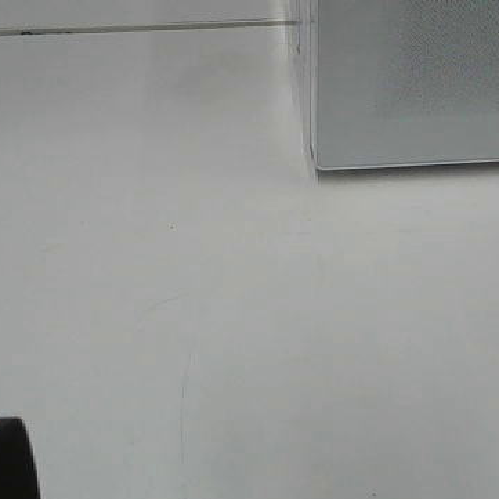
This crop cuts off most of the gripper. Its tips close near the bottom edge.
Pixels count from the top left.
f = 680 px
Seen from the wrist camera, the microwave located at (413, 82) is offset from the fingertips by 81 mm to the right.
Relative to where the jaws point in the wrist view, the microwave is 46 mm up.
